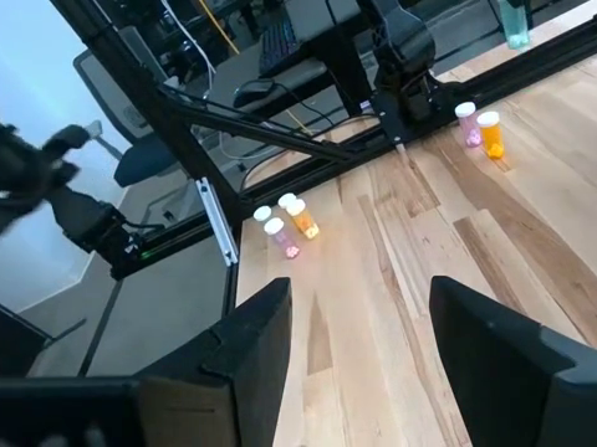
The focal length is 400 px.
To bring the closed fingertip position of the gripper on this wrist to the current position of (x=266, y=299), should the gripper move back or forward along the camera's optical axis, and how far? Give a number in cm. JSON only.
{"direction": "back", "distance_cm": 2.0}

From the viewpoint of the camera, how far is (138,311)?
2062 millimetres

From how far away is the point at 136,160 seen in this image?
2.562 meters

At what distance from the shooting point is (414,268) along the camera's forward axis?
466mm

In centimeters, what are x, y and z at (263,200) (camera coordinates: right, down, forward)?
(-6.1, -4.1, 73.0)

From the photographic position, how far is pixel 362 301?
0.472m

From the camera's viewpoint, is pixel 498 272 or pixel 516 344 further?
pixel 498 272

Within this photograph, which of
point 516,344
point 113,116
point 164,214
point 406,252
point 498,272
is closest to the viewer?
point 516,344

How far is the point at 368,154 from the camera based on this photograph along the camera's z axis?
67.6 cm

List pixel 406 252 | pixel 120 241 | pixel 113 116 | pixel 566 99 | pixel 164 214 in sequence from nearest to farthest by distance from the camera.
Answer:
pixel 406 252 → pixel 566 99 → pixel 120 241 → pixel 113 116 → pixel 164 214

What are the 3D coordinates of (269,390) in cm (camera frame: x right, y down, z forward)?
(-0.6, 3.3, 7.9)

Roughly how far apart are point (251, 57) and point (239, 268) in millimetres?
908

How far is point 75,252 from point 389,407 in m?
3.205

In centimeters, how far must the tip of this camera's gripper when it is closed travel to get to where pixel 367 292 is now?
38.0

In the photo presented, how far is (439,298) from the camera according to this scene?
0.315 ft

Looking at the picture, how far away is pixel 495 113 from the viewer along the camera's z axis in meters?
0.504

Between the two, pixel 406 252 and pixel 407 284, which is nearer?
pixel 407 284

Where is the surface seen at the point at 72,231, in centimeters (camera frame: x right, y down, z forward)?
(-37.3, 1.3, 69.7)

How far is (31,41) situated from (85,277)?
1.626 m

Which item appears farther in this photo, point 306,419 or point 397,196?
point 397,196

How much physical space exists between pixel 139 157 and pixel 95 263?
3.571 ft

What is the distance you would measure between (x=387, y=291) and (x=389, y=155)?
0.283 m

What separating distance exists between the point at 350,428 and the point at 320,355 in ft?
0.298

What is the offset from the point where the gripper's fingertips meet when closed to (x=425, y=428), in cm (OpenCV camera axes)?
(9.0, 15.7, 22.6)

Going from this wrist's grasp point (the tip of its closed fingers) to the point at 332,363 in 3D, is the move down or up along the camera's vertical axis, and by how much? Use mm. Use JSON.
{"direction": "down", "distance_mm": 131}

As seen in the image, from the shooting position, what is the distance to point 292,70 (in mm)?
1036

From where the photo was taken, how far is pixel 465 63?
76.6cm
